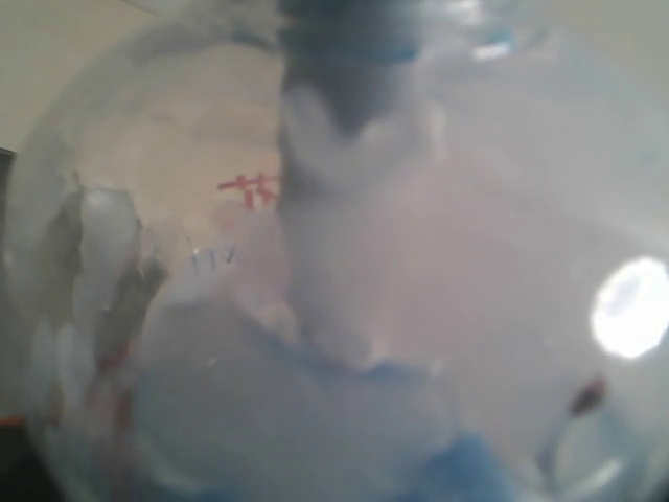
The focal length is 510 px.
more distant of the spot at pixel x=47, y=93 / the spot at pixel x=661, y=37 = The spot at pixel x=661, y=37
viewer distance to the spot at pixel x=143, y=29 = 0.385m
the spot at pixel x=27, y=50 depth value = 0.346m
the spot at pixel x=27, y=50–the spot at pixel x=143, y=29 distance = 0.079m
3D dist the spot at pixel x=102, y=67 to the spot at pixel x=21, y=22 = 0.096m
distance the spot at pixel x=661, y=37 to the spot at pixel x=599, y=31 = 0.043m
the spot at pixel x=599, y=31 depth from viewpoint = 0.391m
